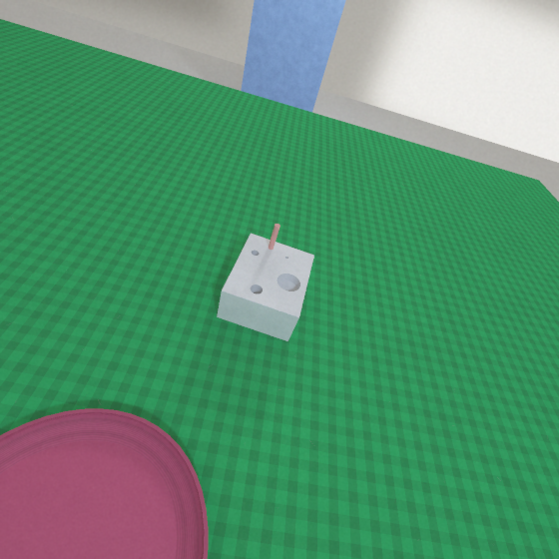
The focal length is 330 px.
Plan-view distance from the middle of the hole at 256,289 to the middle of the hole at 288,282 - 4 cm
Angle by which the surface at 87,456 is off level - 0°
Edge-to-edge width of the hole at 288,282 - 3 cm
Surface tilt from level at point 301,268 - 0°
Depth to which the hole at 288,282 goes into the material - 1 cm
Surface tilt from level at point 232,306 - 90°
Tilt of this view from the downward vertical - 45°
